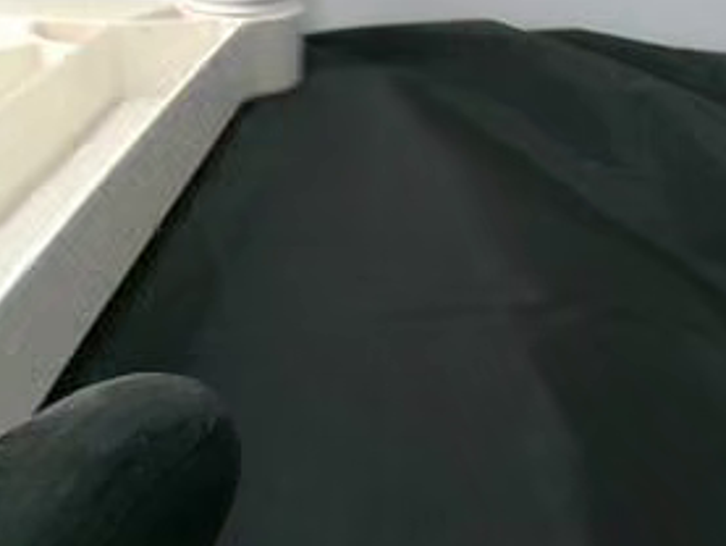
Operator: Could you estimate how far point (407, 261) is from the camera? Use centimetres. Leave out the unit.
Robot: 33.7
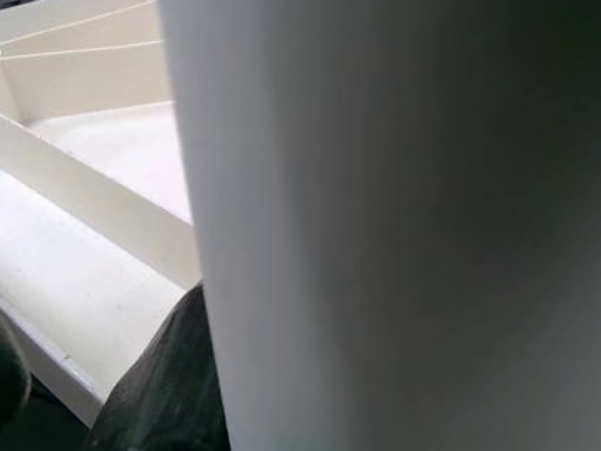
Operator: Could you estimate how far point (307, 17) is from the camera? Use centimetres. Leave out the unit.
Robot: 4.0
